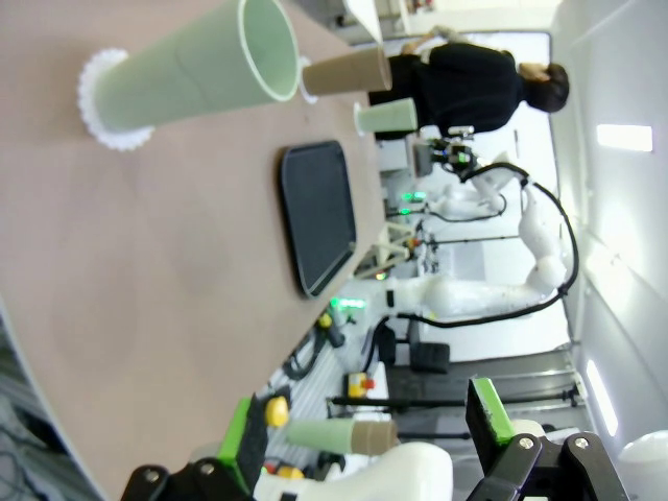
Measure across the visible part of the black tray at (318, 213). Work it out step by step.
Actual size ≈ 26.0 cm
Edges: (308, 146), (329, 281)
Size in the image = sqrt((329 - 308)^2 + (281 - 146)^2) = 137 px
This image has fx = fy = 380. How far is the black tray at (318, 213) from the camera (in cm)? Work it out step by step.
Depth = focal length * actual size / size in the image = 380 * 26.0 / 137 = 72.1 cm
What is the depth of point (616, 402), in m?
2.636
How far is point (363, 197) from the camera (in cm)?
106.5
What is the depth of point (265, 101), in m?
0.233
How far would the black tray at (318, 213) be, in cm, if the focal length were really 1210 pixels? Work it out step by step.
Depth = focal length * actual size / size in the image = 1210 * 26.0 / 137 = 229.6 cm
